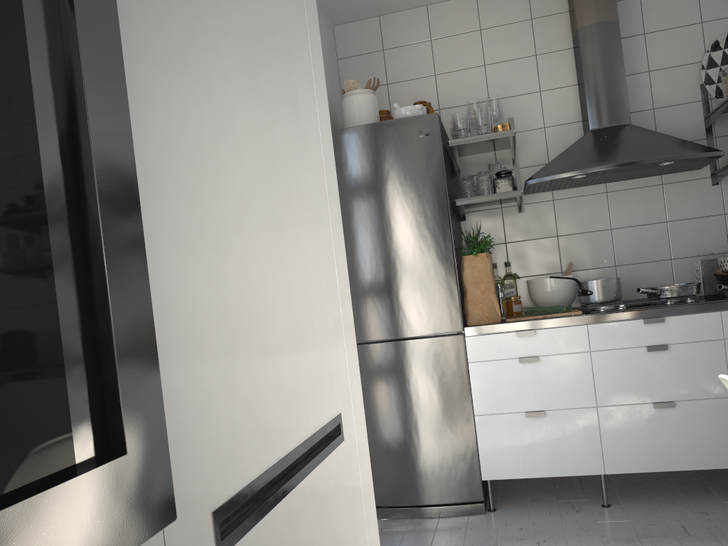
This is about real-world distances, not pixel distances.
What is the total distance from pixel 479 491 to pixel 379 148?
62.9 inches

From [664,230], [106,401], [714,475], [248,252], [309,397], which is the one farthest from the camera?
[664,230]

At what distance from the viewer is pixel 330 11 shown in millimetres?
3395

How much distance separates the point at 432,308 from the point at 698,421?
1.18m

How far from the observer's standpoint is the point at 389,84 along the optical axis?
3.51 m

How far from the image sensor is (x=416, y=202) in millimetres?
2813

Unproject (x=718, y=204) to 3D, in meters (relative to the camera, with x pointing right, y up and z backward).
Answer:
(1.77, 0.47, -3.15)

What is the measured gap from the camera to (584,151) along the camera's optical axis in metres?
2.96

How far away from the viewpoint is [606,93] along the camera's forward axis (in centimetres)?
304

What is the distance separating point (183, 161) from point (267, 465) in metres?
0.34

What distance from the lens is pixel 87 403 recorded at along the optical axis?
16.9 inches

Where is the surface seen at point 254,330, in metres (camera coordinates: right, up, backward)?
(-0.13, -0.04, -0.72)

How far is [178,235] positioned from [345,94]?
2624 millimetres

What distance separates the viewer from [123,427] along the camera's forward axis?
0.44 m

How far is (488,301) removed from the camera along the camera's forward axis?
2.85m

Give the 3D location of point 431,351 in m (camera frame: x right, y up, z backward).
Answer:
(0.30, -0.24, -2.81)

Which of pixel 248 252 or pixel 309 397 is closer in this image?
pixel 248 252

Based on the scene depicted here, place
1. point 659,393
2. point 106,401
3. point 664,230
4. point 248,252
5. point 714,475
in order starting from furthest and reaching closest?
1. point 664,230
2. point 714,475
3. point 659,393
4. point 248,252
5. point 106,401

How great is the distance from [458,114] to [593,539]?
197 centimetres

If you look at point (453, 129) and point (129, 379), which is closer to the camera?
point (129, 379)

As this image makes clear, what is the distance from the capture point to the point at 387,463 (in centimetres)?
287

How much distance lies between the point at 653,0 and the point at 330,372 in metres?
3.13

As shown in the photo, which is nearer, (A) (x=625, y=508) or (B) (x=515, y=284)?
(A) (x=625, y=508)
